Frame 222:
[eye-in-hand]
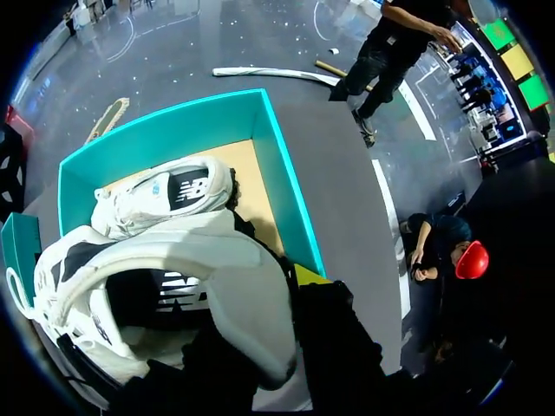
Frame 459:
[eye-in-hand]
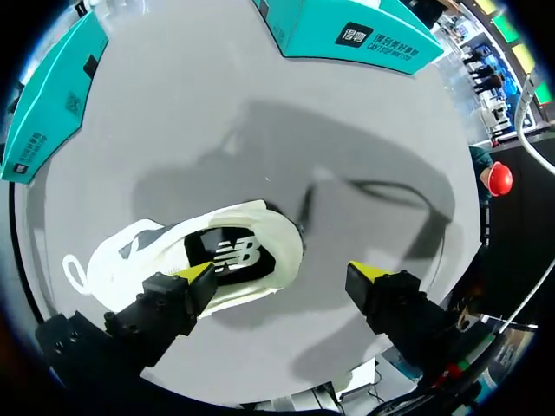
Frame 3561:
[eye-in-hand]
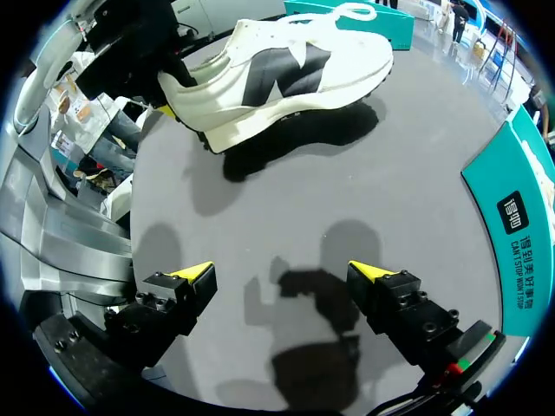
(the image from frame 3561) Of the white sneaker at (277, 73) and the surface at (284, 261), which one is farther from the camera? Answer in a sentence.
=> The surface at (284, 261) is further.
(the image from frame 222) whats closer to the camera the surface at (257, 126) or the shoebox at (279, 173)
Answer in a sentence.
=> The shoebox at (279, 173) is the nearer one.
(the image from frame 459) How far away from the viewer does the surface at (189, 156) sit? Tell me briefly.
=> Roughly 20.8 centimetres from the viewpoint.
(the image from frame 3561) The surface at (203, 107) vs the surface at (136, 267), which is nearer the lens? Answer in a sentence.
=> The surface at (203, 107) is closer to the camera.
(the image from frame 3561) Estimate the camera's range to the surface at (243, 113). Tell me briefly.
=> Roughly 18.6 centimetres.
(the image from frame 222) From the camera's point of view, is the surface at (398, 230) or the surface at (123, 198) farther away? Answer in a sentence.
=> It's the surface at (398, 230).
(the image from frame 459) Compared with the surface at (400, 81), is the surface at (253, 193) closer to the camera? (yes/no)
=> Yes
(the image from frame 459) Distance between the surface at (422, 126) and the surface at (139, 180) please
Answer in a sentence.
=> It's about 53.9 centimetres.
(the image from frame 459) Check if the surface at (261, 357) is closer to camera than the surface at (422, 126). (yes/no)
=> Yes
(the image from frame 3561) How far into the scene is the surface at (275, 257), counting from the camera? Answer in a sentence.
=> That's 21.9 centimetres.
